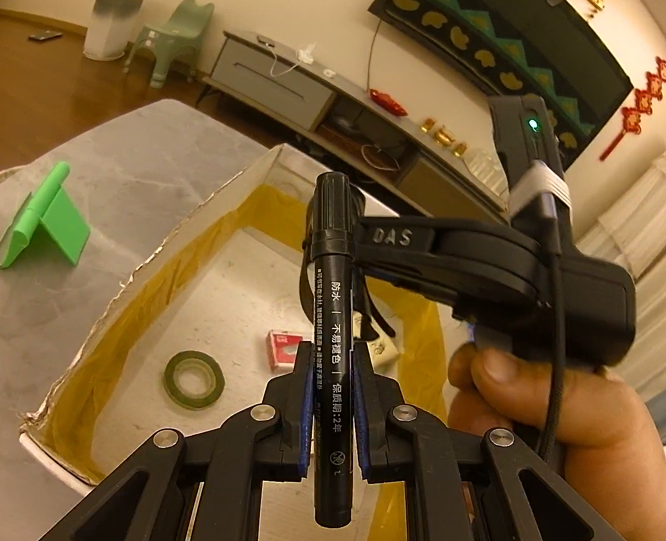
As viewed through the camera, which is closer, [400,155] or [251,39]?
[251,39]

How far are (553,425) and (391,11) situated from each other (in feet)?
5.672

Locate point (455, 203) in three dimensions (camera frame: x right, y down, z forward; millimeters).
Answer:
(619, -335, 1495)

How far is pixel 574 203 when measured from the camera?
166.1 centimetres

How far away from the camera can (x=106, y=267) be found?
23.8 cm

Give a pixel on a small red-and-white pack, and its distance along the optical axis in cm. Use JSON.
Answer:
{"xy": [284, 348], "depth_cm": 27.3}

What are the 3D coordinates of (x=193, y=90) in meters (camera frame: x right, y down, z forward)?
(-0.817, -1.063, 1.524)

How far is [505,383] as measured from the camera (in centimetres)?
9.6

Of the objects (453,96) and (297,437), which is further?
(453,96)

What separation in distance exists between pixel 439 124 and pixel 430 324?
5.347 ft

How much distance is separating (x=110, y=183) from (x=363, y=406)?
36.8cm

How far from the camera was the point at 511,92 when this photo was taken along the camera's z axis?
128.7 cm

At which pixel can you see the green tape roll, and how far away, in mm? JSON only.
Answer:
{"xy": [194, 379], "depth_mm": 219}

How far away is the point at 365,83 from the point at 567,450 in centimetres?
180.5

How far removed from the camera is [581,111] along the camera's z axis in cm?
120.6

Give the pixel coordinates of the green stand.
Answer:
[44,221]

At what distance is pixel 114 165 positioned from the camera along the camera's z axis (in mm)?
312

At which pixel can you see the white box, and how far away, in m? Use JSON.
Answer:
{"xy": [170, 247], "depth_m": 0.157}

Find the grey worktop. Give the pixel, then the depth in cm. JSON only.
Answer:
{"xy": [139, 160], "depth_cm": 34.3}

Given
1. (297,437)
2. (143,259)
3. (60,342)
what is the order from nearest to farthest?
(297,437) → (60,342) → (143,259)

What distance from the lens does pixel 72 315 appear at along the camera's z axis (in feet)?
0.638

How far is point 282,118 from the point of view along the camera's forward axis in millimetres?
1410
